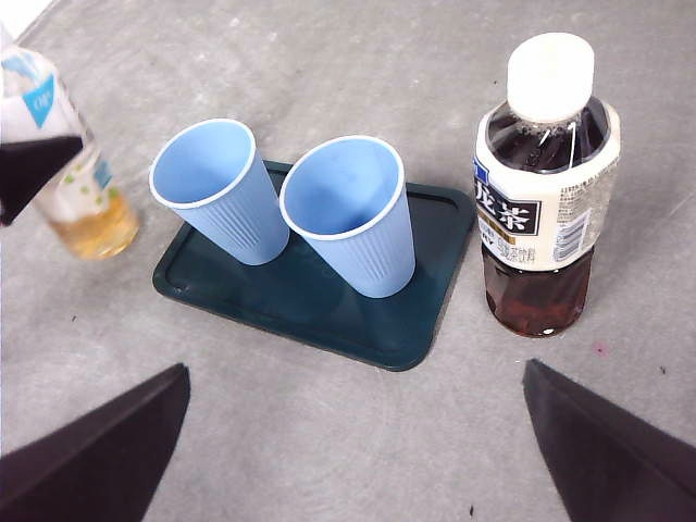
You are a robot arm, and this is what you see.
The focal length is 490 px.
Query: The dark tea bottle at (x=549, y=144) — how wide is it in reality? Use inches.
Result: 2.4 inches.
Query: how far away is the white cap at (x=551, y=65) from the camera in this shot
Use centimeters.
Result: 18.8 centimeters.
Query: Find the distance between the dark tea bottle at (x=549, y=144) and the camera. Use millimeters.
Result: 198 millimeters.
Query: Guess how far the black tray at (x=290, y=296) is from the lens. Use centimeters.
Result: 40.7 centimeters.
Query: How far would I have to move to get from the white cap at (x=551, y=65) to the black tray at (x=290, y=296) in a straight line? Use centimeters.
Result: 27.5 centimeters.
